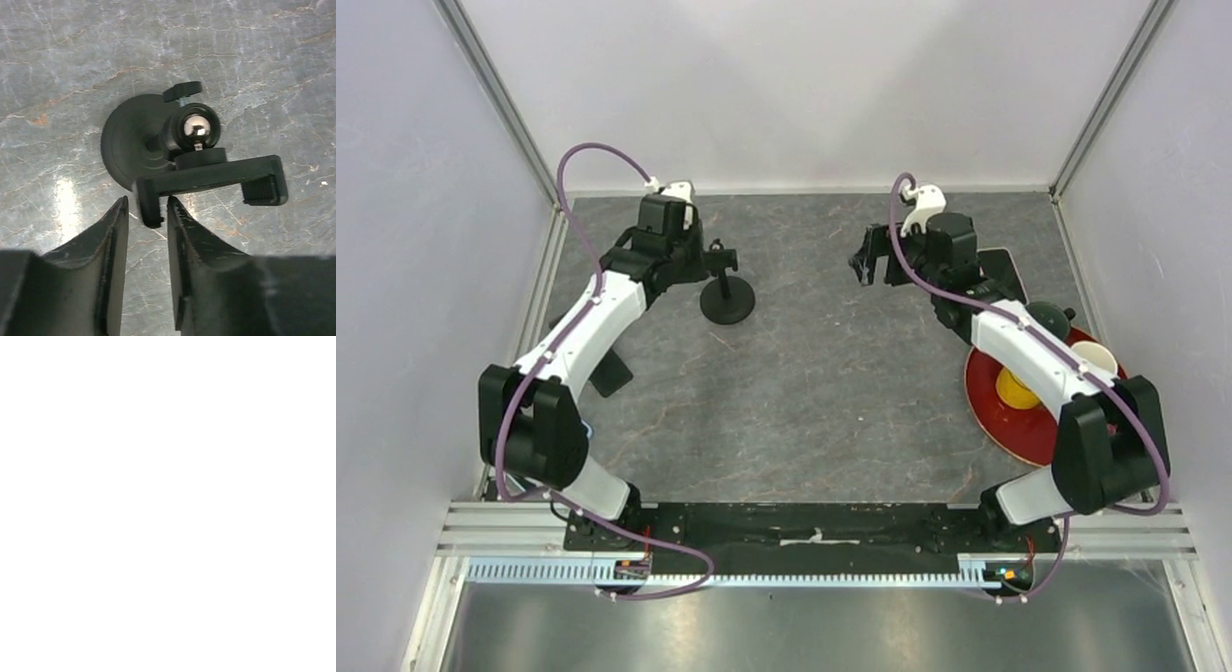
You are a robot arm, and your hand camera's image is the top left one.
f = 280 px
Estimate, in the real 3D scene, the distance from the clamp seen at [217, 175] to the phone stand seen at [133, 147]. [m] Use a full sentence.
The actual distance between the clamp seen at [217, 175] and the phone stand seen at [133, 147] is close to 0.176 metres.
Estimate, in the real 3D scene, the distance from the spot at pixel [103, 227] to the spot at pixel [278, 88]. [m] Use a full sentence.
The actual distance between the spot at pixel [103, 227] and the spot at pixel [278, 88] is close to 0.313 metres.
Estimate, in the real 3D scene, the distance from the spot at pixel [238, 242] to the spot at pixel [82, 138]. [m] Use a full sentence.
The actual distance between the spot at pixel [238, 242] and the spot at pixel [82, 138] is close to 0.222 metres.
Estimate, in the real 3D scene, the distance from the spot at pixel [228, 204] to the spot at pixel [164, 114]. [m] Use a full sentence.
The actual distance between the spot at pixel [228, 204] and the spot at pixel [164, 114] is close to 0.133 metres.
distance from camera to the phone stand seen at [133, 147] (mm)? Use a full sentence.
Seen from the camera, the phone stand seen at [133, 147] lies at a depth of 291 millimetres.
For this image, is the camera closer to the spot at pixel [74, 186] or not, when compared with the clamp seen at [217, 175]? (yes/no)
no
